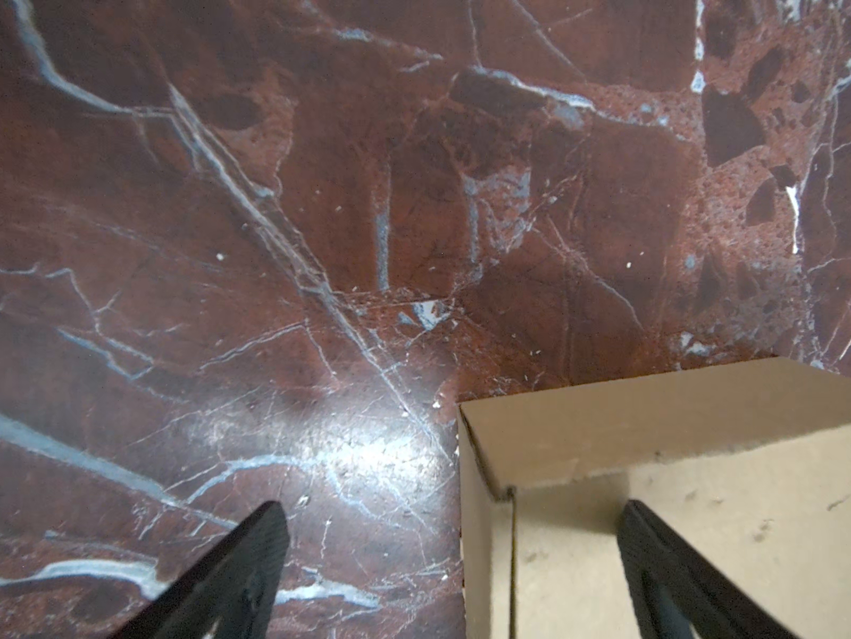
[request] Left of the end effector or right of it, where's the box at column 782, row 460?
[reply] Right.
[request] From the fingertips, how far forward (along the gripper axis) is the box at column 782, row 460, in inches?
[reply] 0.5 inches.
